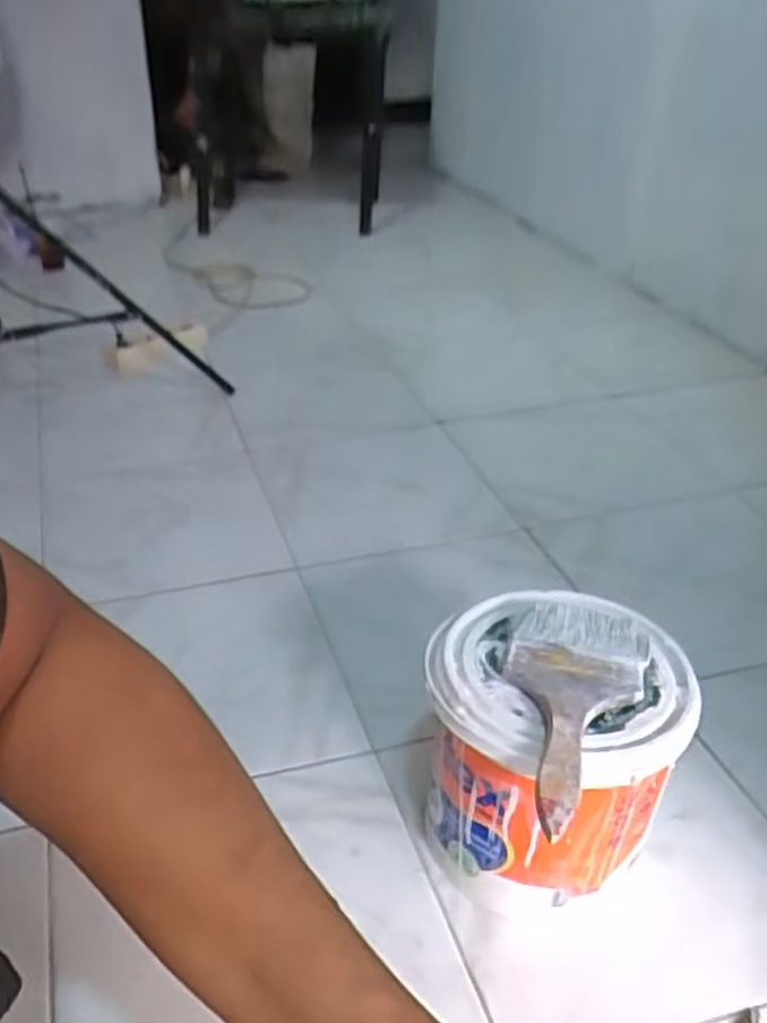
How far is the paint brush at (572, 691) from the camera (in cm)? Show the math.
Edge pixels: (599, 606), (547, 840)
Real span parallel to the image plane ~ 15.9 cm
Span in the image = sqrt((599 - 547)**2 + (840 - 606)**2) = 240 px
Focal length ~ 840 px
Distance from the camera = focal length * real span / span in the image = 840 * 15.9 / 240 = 55.6 cm
